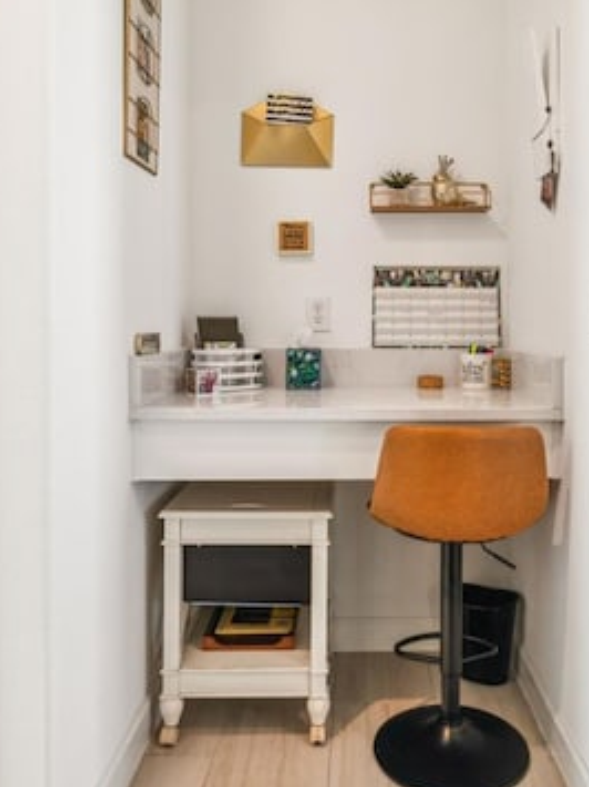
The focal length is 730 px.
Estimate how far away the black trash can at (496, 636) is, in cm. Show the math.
Edges: (493, 586), (493, 686)
Physical size ≈ 31.6 cm
Apparent size = 686 - 586 = 100 px
Distance = focal length · physical size / apparent size = 730 · 31.6 / 100 = 230.7 cm
